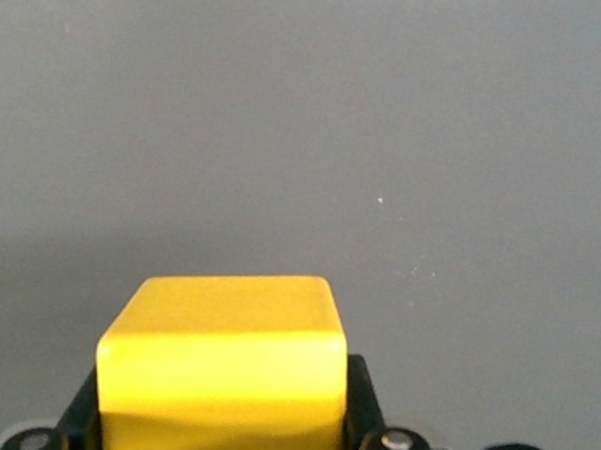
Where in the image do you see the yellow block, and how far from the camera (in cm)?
(220, 407), 12.3 cm

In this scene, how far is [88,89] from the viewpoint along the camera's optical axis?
1.685ft

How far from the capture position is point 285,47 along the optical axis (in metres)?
0.514

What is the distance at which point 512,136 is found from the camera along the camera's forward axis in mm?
547

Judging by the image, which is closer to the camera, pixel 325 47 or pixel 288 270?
pixel 325 47

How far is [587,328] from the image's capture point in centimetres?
60.4

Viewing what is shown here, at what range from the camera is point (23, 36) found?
19.60 inches

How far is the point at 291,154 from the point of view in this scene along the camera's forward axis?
0.540m

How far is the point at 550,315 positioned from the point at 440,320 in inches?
3.99

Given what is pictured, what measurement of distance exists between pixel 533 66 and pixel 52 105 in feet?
1.347

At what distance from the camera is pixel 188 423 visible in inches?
4.85

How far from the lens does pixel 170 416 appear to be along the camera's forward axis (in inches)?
4.83

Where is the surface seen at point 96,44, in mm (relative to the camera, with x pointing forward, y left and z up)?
(503, 172, 152)

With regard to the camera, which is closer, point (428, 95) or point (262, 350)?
point (262, 350)

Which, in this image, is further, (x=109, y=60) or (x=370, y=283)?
(x=370, y=283)

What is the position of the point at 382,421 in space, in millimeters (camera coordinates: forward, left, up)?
(128, -16, -39)

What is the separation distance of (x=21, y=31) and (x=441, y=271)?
0.422 meters

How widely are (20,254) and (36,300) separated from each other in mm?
47
